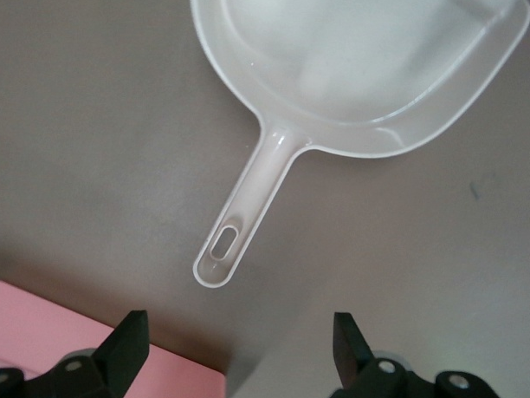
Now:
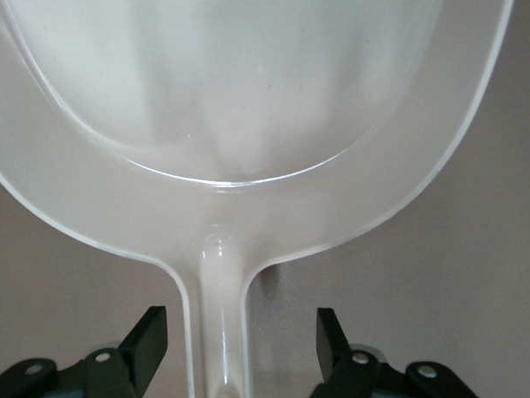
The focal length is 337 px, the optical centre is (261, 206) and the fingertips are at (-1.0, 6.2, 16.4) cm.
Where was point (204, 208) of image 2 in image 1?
[276, 107]
